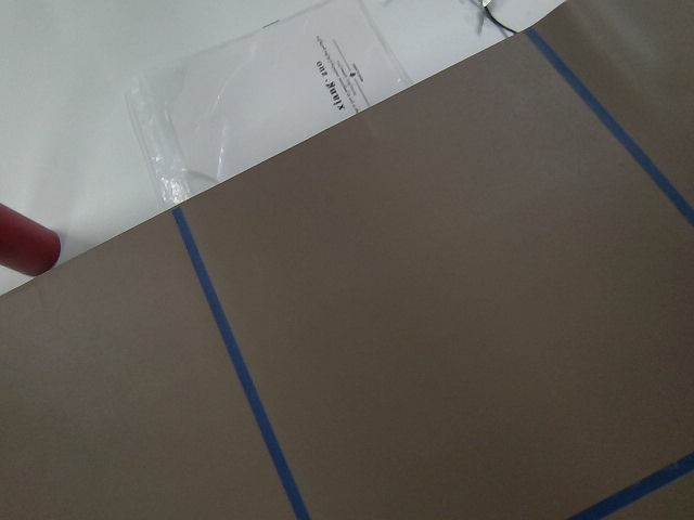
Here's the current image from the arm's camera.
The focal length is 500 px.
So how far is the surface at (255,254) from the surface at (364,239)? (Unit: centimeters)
10.3
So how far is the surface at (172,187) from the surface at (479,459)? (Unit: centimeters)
44.5
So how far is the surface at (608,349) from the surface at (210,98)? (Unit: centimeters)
52.3
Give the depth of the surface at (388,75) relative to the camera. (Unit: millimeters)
623
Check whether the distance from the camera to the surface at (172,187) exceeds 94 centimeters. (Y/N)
N
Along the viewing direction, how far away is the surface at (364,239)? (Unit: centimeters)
45.8
